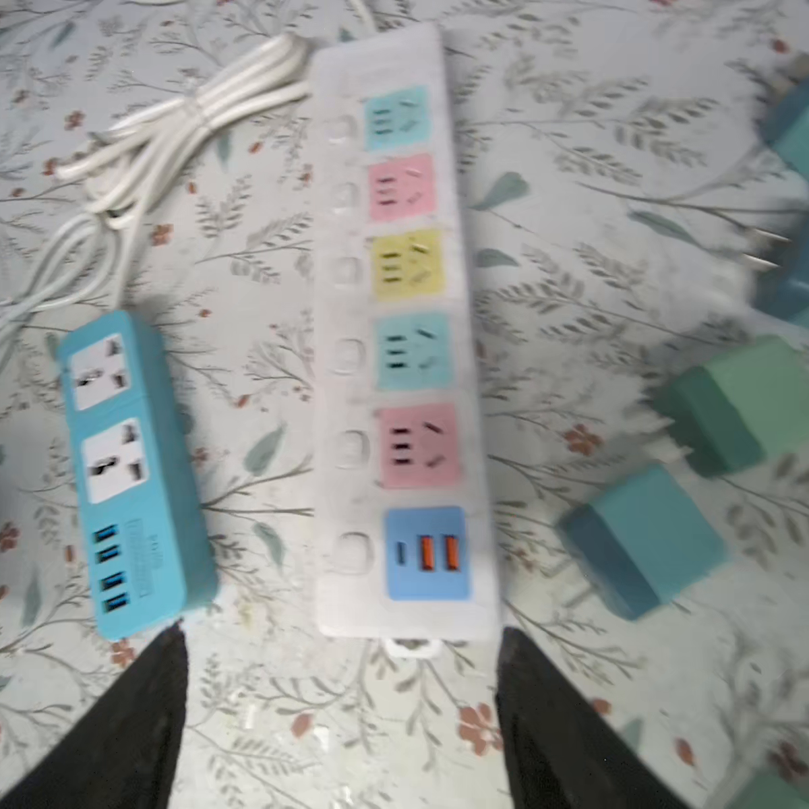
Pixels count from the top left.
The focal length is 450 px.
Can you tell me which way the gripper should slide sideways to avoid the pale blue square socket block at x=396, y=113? left
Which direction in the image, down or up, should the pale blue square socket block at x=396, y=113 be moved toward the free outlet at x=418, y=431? down
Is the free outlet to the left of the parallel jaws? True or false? False
